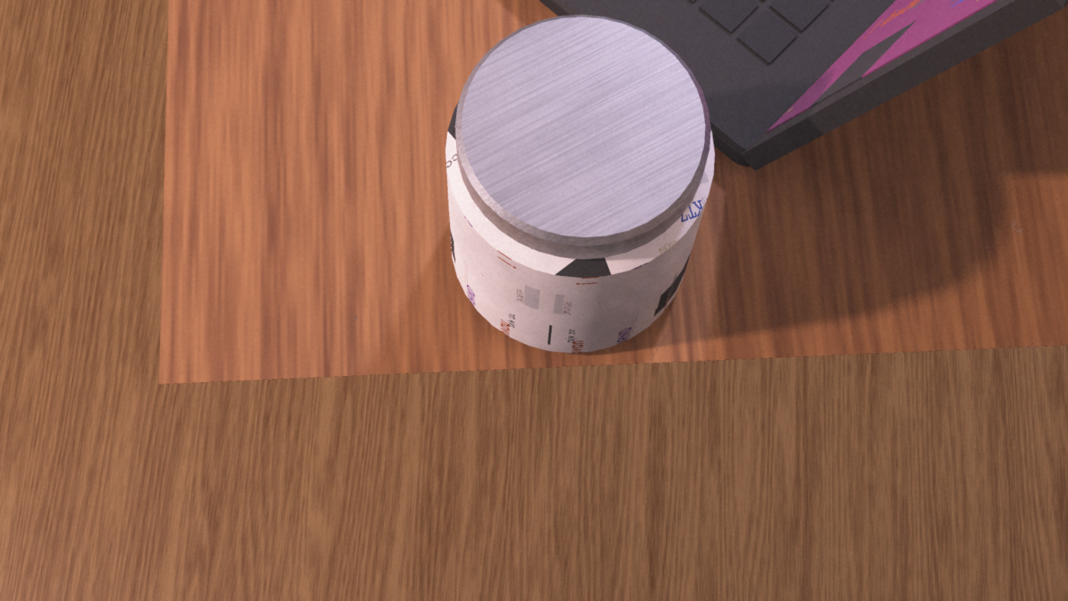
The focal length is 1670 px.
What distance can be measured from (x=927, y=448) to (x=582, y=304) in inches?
40.43

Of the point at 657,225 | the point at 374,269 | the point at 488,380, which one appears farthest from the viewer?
the point at 488,380

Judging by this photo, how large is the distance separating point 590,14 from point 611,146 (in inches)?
5.19

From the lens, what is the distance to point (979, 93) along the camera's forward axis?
2.092 ft

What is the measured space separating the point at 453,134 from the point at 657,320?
11.5 centimetres

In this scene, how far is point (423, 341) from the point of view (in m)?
0.598

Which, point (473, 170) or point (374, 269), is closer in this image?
point (473, 170)

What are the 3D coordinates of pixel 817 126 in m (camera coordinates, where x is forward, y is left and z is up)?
(0.556, -0.094, 0.058)

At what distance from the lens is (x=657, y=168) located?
1.682 ft

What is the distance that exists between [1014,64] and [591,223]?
0.226m

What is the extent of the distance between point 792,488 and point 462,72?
928mm

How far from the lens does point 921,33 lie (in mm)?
508

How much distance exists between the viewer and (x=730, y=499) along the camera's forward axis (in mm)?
1485

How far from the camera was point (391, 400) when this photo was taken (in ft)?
4.948

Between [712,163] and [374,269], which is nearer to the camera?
[712,163]

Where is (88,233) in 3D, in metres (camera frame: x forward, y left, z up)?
(1.556, 0.415, 0.062)

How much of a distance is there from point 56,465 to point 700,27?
1010mm

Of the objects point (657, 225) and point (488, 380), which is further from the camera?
point (488, 380)

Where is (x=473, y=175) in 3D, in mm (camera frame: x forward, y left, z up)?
(511, 19, 38)

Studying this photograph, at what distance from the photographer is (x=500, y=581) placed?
1454mm

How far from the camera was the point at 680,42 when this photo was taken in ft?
2.062

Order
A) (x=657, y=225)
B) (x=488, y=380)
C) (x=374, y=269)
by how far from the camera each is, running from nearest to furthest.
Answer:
1. (x=657, y=225)
2. (x=374, y=269)
3. (x=488, y=380)

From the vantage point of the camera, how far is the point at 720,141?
61.8cm
